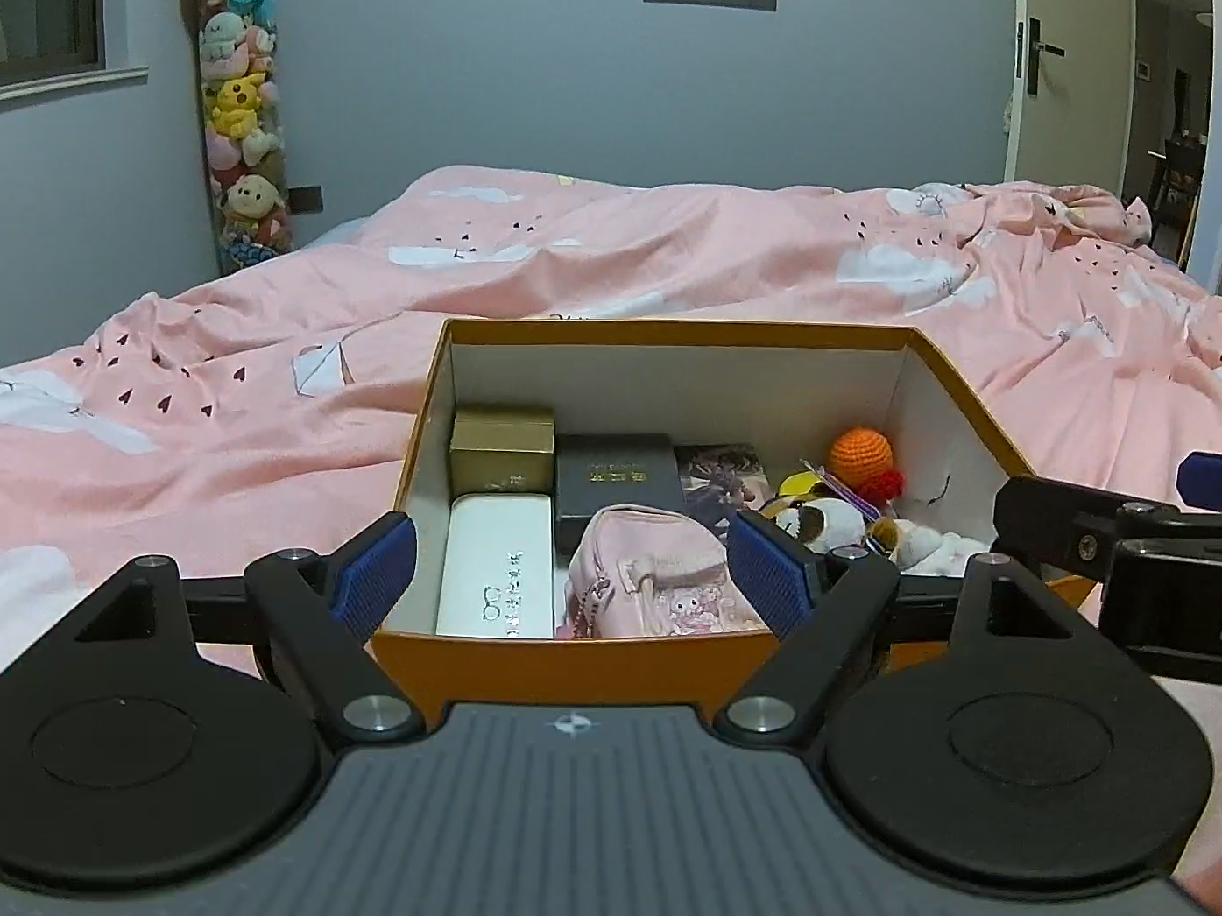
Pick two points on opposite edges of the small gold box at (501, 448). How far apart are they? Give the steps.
True span: about 4.9 cm
Opposite edges: (501, 407), (501, 492)
Apparent span = 492 - 407 = 85 px
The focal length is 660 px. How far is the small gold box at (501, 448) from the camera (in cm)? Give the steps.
Distance from the camera = focal length * true span / apparent span = 660 * 4.9 / 85 = 38.0 cm
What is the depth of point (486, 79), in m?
1.83
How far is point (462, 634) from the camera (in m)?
0.28
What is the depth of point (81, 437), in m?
0.30
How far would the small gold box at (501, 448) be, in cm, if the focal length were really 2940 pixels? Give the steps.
Distance from the camera = focal length * true span / apparent span = 2940 * 4.9 / 85 = 169.5 cm
